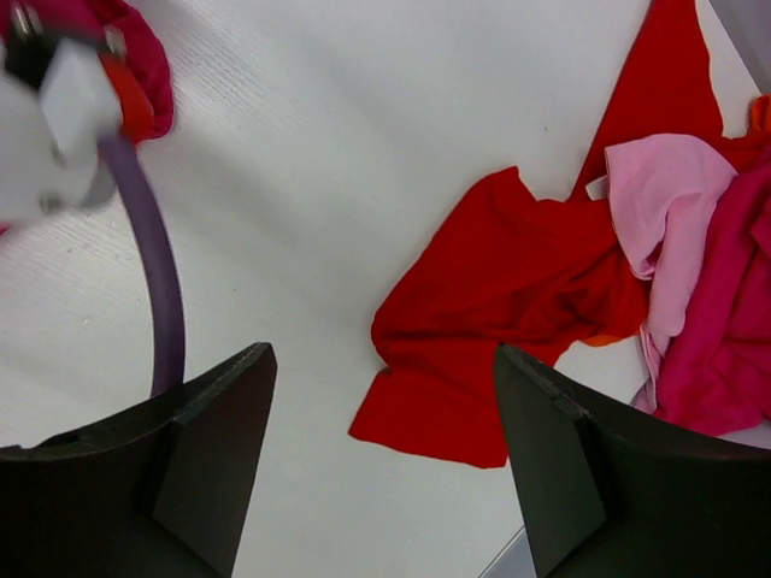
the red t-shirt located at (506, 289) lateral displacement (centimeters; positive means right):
9.4
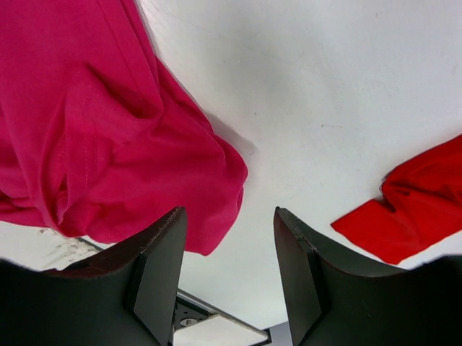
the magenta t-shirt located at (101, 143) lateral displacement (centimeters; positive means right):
-9.6
